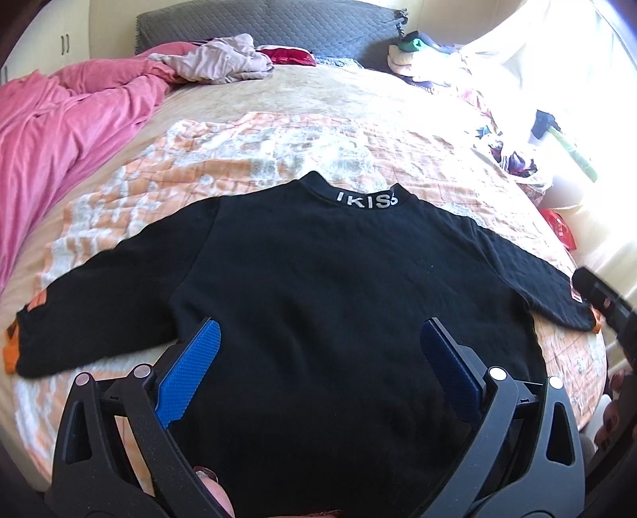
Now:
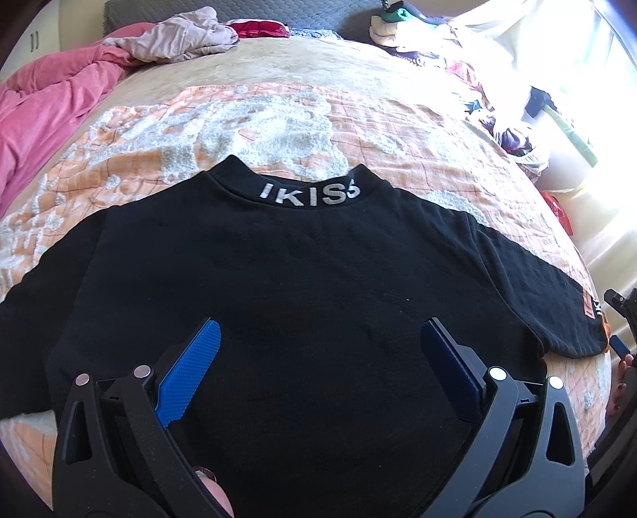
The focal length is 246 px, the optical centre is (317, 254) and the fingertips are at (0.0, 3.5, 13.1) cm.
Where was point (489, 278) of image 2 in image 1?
[485, 258]
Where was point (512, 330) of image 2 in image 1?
[502, 289]
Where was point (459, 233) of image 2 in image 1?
[463, 230]
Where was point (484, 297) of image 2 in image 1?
[481, 268]
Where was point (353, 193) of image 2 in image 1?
[394, 201]
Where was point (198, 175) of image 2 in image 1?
[292, 182]
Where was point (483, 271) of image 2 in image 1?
[481, 253]
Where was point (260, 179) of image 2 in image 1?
[335, 189]
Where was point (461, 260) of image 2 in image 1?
[464, 245]
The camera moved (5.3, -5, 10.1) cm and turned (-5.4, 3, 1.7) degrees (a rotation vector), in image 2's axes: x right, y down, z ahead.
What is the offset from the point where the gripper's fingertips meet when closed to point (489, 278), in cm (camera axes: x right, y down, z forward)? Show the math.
Match in image 1: (485, 258)
Lens distortion: too large to triangulate
Estimated depth: about 17.9 cm
Right of the camera: about 15.3 cm
Down from the camera: about 2.2 cm
From the fingertips = (right, down, depth) - fingertips = (15.3, 2.2, 17.9) - (0.0, 3.5, 13.1) = (15.3, -1.3, 4.8) cm
Between the fingers? no
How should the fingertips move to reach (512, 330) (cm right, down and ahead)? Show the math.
Match in image 1: (502, 289)
Lens distortion: too large to triangulate
Estimated depth: about 15.2 cm
Right of the camera: about 16.6 cm
Down from the camera: about 6.4 cm
From the fingertips = (right, down, depth) - fingertips = (16.6, 6.4, 15.2) - (0.0, 3.5, 13.1) = (16.6, 2.9, 2.1) cm
Between the fingers? no
